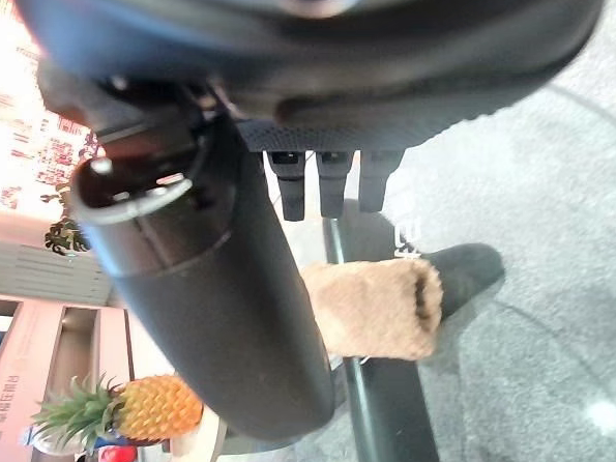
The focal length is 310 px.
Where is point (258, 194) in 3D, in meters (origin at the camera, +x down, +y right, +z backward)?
(-0.008, -0.011, -0.069)

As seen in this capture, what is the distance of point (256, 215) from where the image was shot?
67 millimetres

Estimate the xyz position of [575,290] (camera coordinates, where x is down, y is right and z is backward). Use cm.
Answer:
(8.5, 38.4, -44.9)

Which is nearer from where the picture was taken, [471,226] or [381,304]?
[381,304]

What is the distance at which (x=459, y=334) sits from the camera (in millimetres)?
556

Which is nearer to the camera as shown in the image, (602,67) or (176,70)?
(176,70)

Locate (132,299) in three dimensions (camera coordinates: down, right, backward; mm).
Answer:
(14, -36, -64)

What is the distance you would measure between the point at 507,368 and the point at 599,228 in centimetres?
24.6

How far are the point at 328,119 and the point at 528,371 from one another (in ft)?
1.89

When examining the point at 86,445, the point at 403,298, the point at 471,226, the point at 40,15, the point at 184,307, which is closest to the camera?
the point at 40,15

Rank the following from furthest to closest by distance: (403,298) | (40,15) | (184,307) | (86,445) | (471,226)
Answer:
(471,226), (86,445), (403,298), (184,307), (40,15)

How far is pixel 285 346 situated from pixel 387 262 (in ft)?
0.71

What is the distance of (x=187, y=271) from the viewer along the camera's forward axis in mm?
61

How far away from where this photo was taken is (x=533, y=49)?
0.05 metres

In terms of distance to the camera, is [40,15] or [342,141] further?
[342,141]

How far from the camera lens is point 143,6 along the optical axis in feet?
0.14

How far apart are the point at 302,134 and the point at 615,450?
59.5cm

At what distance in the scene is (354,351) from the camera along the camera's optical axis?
0.27 meters

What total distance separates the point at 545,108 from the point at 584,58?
0.09 m

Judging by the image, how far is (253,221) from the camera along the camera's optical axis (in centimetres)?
6.6

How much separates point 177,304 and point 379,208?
9.8 centimetres

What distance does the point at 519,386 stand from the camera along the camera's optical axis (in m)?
0.48

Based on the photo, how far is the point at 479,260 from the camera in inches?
21.68
